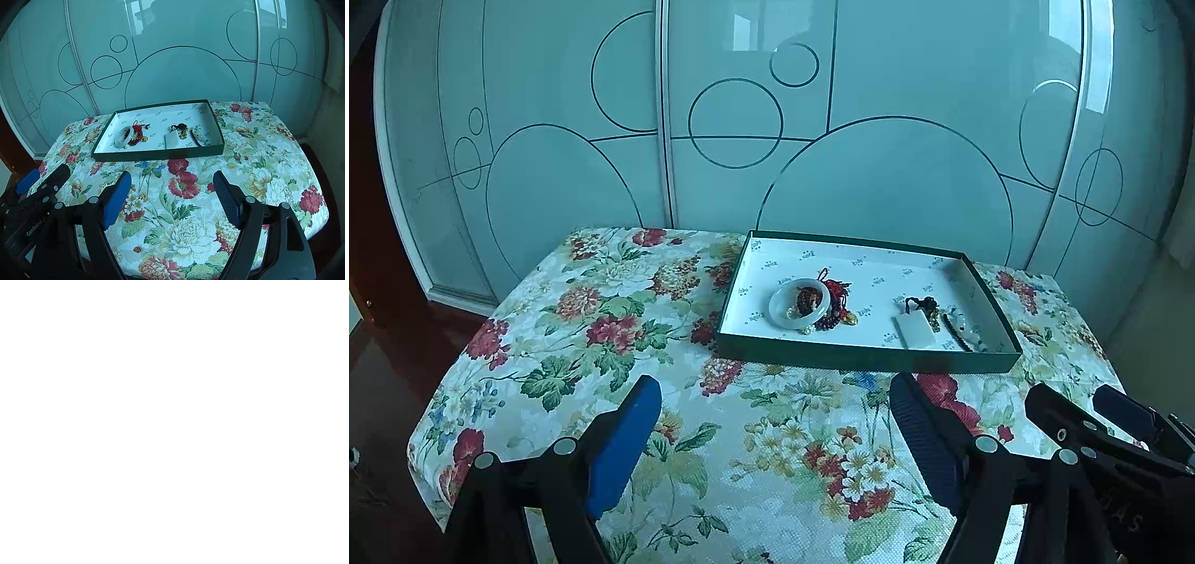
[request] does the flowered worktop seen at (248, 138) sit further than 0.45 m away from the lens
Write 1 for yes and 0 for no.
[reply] 0
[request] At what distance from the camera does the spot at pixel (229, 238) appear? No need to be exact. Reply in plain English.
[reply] The spot at pixel (229, 238) lies at roughly 0.16 m from the camera.
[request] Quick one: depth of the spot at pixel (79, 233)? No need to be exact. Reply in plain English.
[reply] The distance between the camera and the spot at pixel (79, 233) comes out to 0.17 m.
